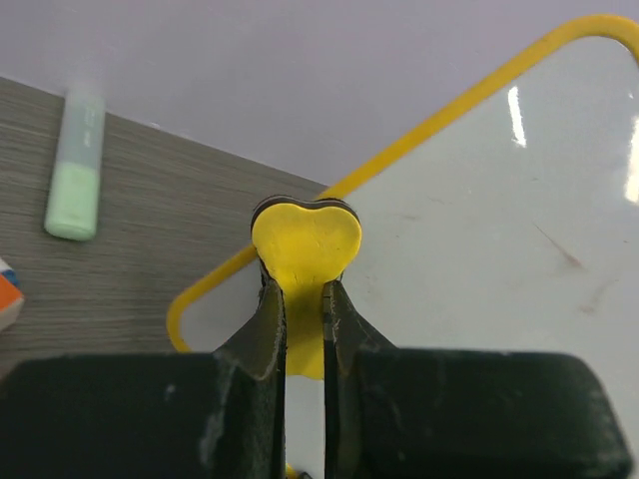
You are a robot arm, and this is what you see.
Input: i need the depth for point <313, 333>
Output: 5.6 inches.
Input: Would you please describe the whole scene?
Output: Two dark gripper fingers are in the foreground, with a yellow, heart-shaped object with a dark backing at their tips. Behind it is a white board with a yellow border, on a greyish-brown wood-look surface next to a pale wall. A pale green tube lies on the left, and part of an orange and white item shows at the left edge.
Input: How far into the scene is the yellow heart-shaped eraser near <306, 239>, counting from the camera?
Output: 5.2 inches.
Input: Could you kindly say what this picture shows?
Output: The picture shows a dark gripper with a yellow, heart-shaped object at its fingertips, in front of a yellow-edged white board on a wood-look surface.
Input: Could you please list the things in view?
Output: Yellow-edged whiteboard, yellow and black object, pale green tube, orange and white item, dark gripper fingers.
